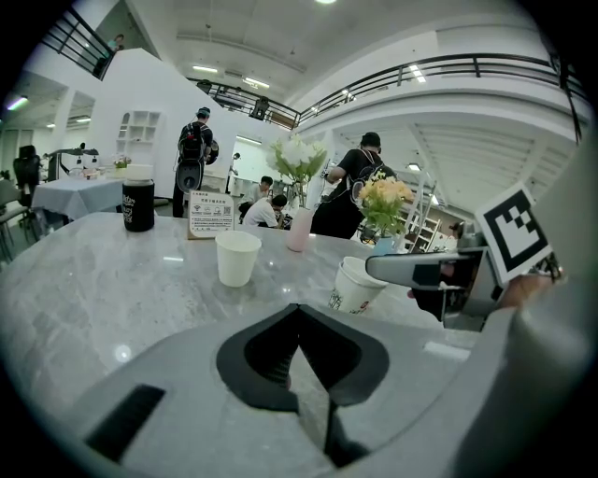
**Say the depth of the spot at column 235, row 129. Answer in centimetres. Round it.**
261 cm

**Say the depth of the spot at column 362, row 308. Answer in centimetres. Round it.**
18 cm

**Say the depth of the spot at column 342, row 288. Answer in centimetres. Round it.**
18 cm

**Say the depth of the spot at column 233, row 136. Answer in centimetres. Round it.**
262 cm

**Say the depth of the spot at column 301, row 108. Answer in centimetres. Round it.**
395 cm

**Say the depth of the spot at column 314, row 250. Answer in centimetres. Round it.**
45 cm

